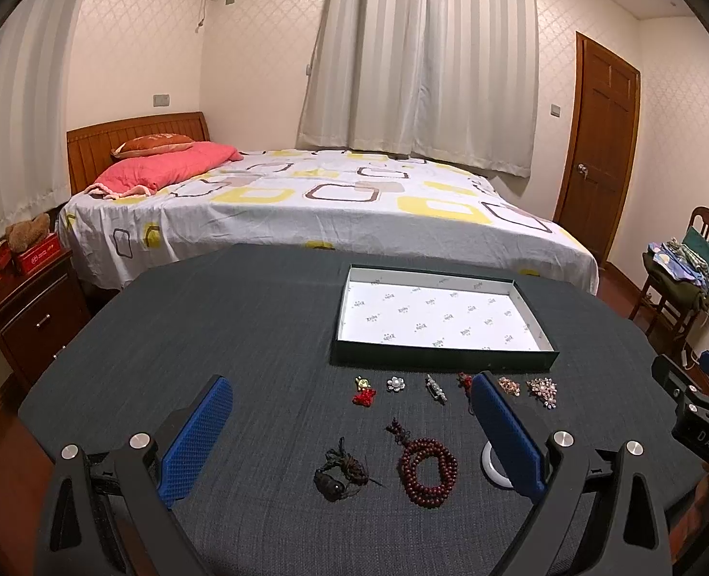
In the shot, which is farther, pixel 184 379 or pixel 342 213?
pixel 342 213

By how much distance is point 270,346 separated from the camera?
0.389m

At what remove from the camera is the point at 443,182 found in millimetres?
1212

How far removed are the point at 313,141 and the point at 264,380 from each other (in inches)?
75.93

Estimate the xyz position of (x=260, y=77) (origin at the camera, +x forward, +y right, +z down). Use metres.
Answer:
(1.696, -0.688, -1.563)

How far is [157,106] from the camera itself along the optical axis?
1365mm

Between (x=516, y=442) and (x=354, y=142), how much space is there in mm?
2048

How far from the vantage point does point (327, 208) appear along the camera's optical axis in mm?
736

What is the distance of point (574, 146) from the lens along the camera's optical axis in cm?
162.1

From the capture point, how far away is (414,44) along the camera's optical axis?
141.2 cm

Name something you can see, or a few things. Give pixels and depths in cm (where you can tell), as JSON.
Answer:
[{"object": "red charm", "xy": [364, 395], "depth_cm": 31.9}, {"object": "nightstand", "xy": [35, 310]}, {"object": "shallow dark green box", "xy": [444, 356], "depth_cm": 35.8}, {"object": "dark cord bracelet", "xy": [340, 472]}, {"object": "red bead bracelet", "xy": [428, 464]}, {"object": "flower brooch", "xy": [395, 383], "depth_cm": 34.0}]

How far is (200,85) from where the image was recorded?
1706 millimetres

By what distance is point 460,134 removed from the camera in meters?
1.710

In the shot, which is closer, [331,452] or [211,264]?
[331,452]

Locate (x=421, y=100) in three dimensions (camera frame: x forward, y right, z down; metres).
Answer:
(1.670, 0.456, -1.268)

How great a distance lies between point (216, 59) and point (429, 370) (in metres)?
2.547

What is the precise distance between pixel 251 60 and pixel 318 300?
7.151 ft

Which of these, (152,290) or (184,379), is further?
(152,290)
